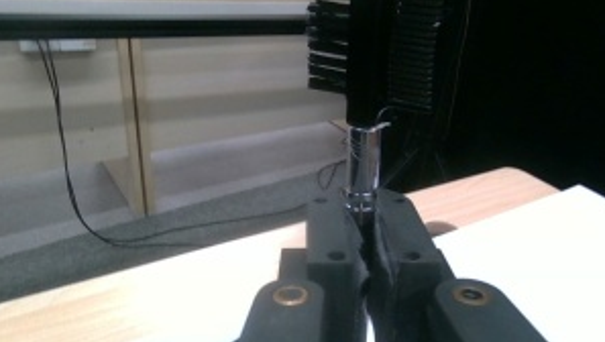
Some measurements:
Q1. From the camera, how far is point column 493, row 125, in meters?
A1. 1.392m

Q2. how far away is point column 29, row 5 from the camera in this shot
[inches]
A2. 41.3in

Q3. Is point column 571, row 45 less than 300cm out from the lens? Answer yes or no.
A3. yes

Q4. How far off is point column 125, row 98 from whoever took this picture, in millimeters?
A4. 1308mm

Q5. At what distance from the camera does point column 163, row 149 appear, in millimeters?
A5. 1465mm

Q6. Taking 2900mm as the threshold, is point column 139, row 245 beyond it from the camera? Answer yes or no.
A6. no

